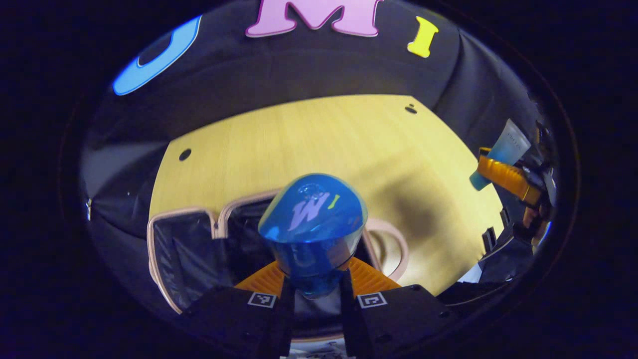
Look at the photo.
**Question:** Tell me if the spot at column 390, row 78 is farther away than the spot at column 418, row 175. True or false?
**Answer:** true

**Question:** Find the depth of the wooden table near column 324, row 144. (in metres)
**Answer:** 0.403 metres

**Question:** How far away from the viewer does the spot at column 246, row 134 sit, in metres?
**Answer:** 0.424 metres

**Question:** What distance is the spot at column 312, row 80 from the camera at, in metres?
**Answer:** 0.408 metres

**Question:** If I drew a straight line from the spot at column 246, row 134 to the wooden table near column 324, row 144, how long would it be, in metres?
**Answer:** 0.236 metres

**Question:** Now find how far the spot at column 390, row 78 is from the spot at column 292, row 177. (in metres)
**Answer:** 0.569 metres

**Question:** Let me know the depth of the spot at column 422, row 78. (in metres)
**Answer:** 0.448 metres

